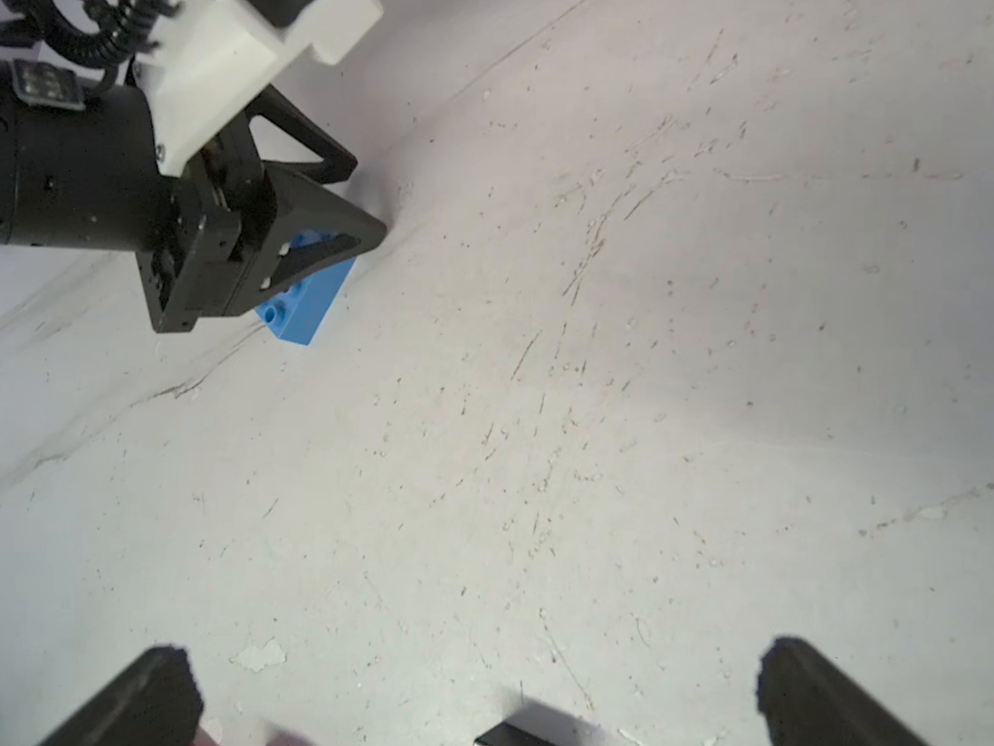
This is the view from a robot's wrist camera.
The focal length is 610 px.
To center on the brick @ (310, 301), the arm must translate left.
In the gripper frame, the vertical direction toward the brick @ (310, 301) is down.
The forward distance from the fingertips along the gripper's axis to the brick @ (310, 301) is 21 cm.
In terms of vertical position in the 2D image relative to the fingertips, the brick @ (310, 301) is further up.
